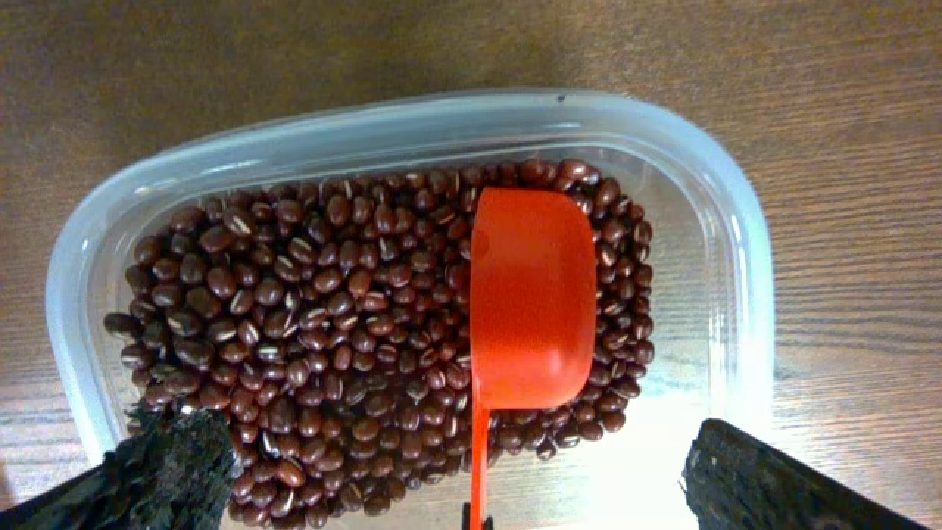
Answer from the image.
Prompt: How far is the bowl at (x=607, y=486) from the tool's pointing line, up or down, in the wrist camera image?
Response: Go 0.095 meters down.

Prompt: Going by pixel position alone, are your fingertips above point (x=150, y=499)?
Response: Yes.

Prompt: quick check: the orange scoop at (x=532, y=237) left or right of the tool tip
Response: That's right.

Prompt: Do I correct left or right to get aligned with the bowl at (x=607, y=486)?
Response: Right.

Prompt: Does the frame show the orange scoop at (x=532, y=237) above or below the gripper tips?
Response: In the frame, the orange scoop at (x=532, y=237) is above the gripper tips.

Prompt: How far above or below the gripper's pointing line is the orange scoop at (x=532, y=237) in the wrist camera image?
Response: Should be 0.031 meters up.

